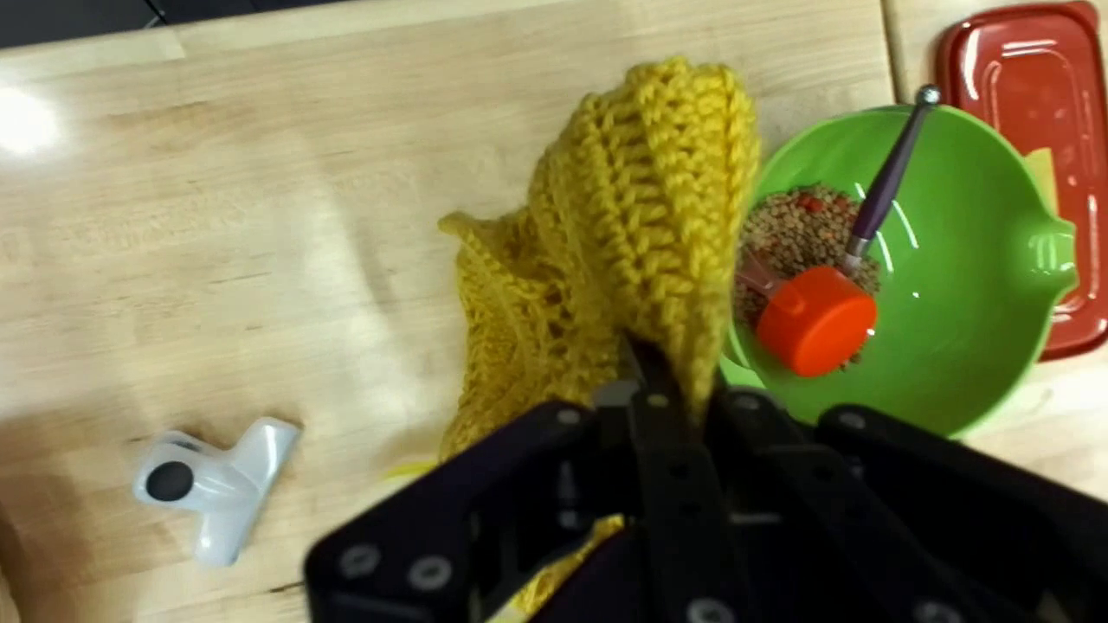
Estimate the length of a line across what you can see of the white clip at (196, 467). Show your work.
Physical size ≈ 7.0 cm
Opposite edges: (149, 444), (265, 502)
Apparent size = √((265 - 149)² + (502 - 444)²) = 130 px
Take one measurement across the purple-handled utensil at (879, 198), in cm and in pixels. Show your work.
Physical size ≈ 10.2 cm
Opposite edges: (849, 261), (933, 85)
Apparent size = √((933 - 849)² + (261 - 85)²) = 195 px
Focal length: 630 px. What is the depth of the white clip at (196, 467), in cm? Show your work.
Distance = focal length × physical size / apparent size = 630 × 7.0 / 130 = 33.9 cm
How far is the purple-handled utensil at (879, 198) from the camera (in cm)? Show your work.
Distance = focal length × physical size / apparent size = 630 × 10.2 / 195 = 33.0 cm
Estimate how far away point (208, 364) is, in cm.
37.4
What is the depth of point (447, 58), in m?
0.38
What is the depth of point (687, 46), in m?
0.40
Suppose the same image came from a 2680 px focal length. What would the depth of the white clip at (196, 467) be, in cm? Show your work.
Distance = focal length × physical size / apparent size = 2680 × 7.0 / 130 = 144.3 cm
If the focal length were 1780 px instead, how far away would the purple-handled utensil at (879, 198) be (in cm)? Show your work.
Distance = focal length × physical size / apparent size = 1780 × 10.2 / 195 = 93.1 cm
